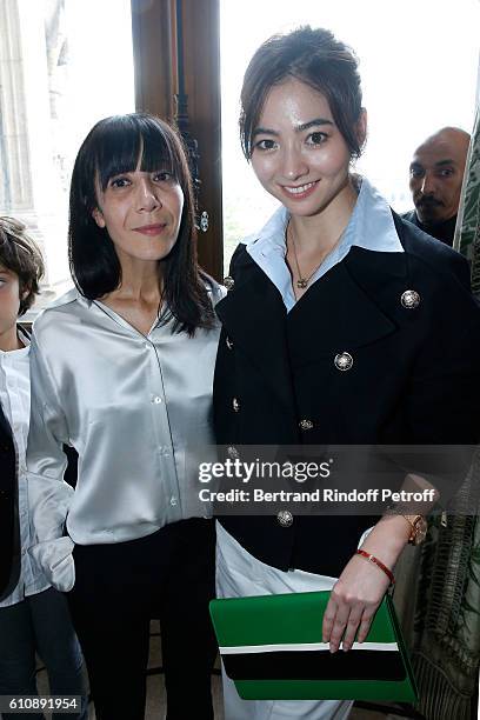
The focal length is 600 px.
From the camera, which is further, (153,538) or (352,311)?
(153,538)

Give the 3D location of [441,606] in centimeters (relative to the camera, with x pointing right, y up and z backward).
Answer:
(46, -56, -138)

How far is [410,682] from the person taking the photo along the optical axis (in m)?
0.86

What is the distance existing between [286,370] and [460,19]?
4.62 feet

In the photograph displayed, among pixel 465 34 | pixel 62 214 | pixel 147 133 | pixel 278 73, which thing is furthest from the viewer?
pixel 62 214

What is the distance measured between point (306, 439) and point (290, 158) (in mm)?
389

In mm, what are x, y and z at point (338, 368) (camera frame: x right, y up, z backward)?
(133, -12, -817)

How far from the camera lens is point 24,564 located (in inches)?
46.9

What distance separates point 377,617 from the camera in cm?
81

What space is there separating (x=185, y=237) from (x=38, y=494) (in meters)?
0.53

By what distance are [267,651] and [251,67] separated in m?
0.83

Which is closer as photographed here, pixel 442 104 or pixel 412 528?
pixel 412 528

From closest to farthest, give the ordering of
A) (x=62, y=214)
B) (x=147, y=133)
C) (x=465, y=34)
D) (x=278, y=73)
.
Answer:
(x=278, y=73), (x=147, y=133), (x=465, y=34), (x=62, y=214)

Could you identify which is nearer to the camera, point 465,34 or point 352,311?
point 352,311

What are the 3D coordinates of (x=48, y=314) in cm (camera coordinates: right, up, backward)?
(-32, 8, -103)

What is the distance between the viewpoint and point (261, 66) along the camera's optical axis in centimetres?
80

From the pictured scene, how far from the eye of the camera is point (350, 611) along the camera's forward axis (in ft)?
2.66

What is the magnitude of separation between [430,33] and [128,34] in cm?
87

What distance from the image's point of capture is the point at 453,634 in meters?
1.34

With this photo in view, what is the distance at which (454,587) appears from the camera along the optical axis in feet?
4.40

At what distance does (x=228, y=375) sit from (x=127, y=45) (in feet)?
4.25

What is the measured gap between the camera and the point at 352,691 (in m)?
0.89

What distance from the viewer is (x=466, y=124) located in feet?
5.64
